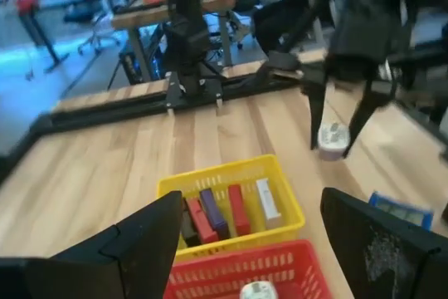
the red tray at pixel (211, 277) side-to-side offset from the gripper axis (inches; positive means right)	-1
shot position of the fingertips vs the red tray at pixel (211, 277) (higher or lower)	higher
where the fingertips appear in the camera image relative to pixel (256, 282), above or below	above
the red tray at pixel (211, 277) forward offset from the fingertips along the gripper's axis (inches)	4
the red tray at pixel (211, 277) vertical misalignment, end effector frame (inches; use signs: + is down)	6
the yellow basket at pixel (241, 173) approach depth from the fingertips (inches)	9
